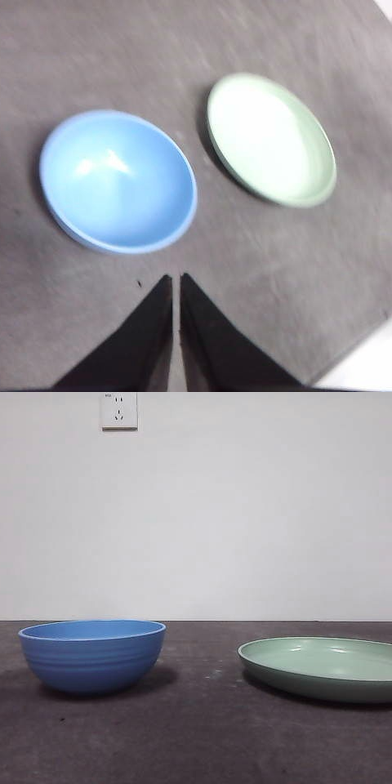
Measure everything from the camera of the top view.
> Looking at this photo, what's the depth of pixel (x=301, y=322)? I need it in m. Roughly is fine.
0.40
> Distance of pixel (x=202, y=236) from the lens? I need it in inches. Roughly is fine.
15
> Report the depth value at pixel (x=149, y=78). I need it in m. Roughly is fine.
0.46
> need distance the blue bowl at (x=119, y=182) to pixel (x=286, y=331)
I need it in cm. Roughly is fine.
23
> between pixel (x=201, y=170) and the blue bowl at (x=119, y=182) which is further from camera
pixel (x=201, y=170)
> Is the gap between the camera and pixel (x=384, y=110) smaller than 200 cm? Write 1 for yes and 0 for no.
1
